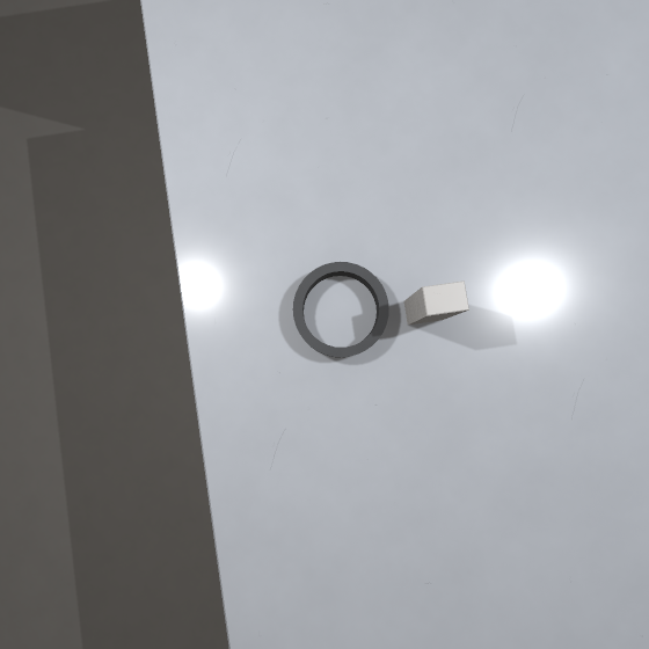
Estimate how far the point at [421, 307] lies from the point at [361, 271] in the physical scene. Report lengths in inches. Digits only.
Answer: 3.2
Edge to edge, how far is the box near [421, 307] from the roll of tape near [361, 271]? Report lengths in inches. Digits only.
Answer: 0.8
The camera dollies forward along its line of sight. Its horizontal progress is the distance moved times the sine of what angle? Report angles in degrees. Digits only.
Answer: 5
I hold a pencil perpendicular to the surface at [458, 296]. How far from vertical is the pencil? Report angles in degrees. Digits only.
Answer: 0
